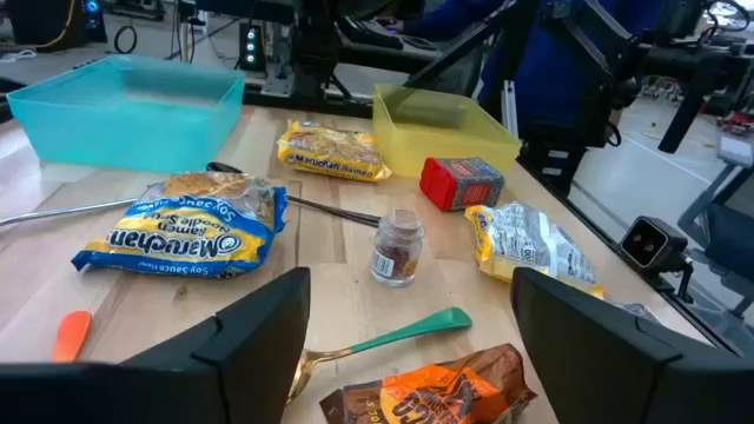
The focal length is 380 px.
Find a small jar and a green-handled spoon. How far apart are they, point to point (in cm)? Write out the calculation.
Small jar: pixel (398, 239), depth ≈ 30.8 cm
Green-handled spoon: pixel (451, 318), depth ≈ 29.4 cm
Offset across the image ≈ 7.2 cm
Depth offset = 30.8 - 29.4 = 1.4 cm
Straight-line distance = √(offset across the image² + depth offset²) = √(7.2² + 1.4²) = 7.3 cm
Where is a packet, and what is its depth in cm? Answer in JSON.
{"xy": [200, 225], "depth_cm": 30.0}
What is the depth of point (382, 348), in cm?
27.1
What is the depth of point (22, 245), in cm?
29.4
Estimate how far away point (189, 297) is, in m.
0.279
